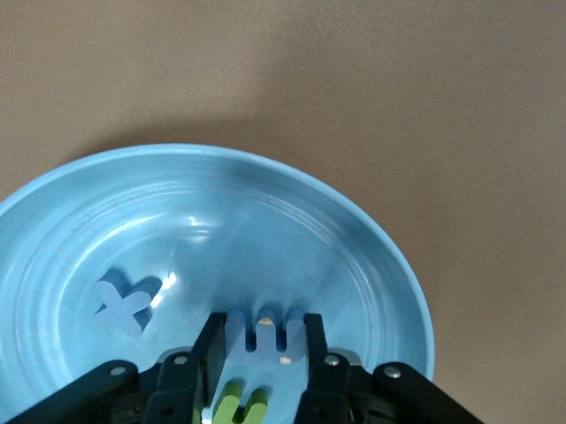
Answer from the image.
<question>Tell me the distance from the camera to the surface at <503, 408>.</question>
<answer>7.5 in</answer>
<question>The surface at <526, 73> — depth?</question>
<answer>5.4 in</answer>
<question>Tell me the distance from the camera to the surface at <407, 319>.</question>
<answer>5.7 in</answer>
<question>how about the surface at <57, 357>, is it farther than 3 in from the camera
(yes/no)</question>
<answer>yes</answer>
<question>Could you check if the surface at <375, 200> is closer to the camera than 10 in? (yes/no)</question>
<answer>yes</answer>
